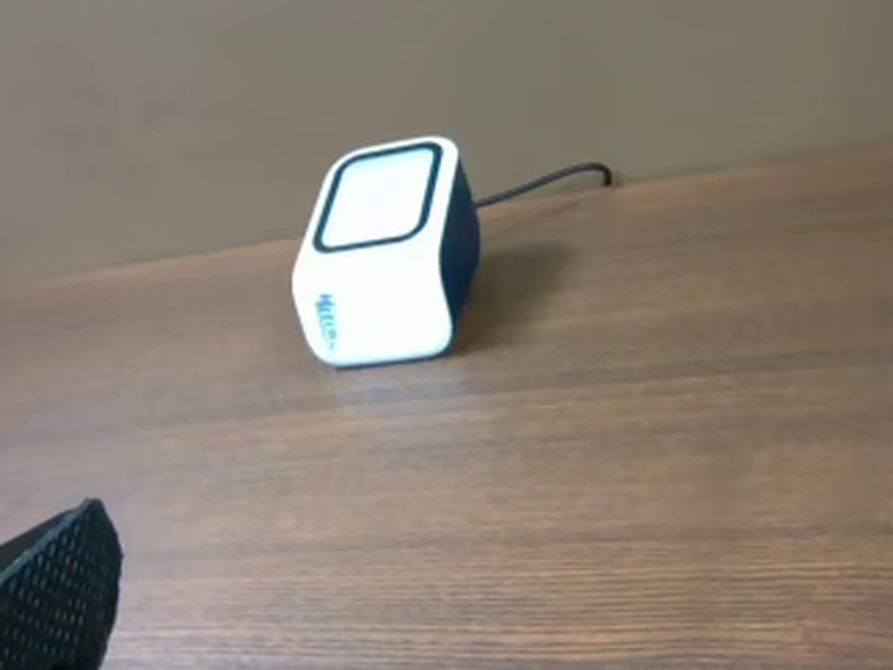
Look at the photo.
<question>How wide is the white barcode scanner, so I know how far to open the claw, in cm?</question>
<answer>10.1 cm.</answer>
